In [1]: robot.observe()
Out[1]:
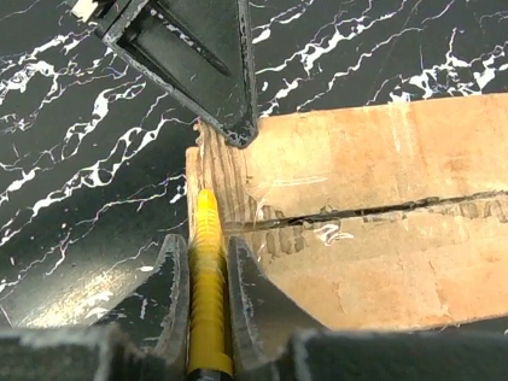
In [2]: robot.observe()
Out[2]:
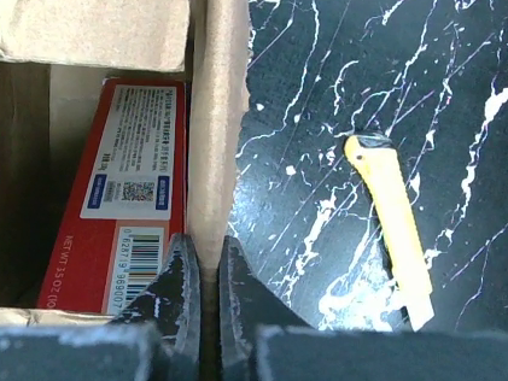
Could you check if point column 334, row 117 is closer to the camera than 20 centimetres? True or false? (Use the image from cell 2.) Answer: false
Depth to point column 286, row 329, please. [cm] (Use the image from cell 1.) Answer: I'd estimate 7.8 centimetres.
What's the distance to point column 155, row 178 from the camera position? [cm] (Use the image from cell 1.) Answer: Roughly 44.8 centimetres.
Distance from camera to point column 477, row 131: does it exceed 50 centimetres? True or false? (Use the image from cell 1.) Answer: false
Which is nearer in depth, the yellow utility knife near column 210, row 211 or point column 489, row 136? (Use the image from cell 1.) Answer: The yellow utility knife near column 210, row 211.
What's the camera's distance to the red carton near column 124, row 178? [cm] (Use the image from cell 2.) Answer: Close to 20.3 centimetres.
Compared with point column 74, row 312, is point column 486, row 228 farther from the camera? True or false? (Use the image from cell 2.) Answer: true
